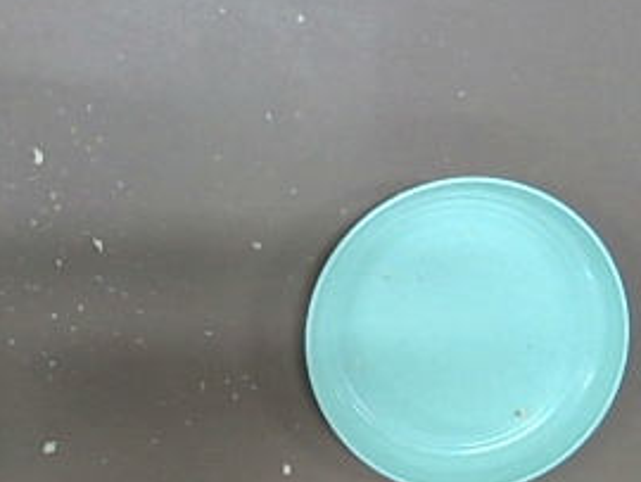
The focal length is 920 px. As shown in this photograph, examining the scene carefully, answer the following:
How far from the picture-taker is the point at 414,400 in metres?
0.597

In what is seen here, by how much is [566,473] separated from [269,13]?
351 millimetres

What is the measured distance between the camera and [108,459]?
58.7 cm

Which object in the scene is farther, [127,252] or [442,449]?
[442,449]

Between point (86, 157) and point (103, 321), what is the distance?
0.339 ft

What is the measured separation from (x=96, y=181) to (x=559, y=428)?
0.329m

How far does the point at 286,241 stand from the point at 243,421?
0.119m

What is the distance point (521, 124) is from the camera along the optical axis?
1.905 feet

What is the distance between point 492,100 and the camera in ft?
1.890

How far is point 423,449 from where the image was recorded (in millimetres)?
601

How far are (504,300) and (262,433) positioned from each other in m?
0.174

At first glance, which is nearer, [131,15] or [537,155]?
[131,15]

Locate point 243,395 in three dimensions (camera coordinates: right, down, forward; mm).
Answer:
(-50, 97, 590)

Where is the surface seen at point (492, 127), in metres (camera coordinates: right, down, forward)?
(0.105, -0.071, 0.579)

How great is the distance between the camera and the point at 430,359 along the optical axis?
59.4 cm

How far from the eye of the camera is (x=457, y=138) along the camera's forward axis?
578 millimetres

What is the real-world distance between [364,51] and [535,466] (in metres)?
0.281

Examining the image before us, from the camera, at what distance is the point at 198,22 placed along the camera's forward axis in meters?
0.547

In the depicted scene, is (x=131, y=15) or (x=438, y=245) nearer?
(x=131, y=15)

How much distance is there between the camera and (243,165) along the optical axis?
565mm

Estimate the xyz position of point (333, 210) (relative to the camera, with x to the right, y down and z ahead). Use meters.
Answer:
(0.007, -0.020, 0.576)
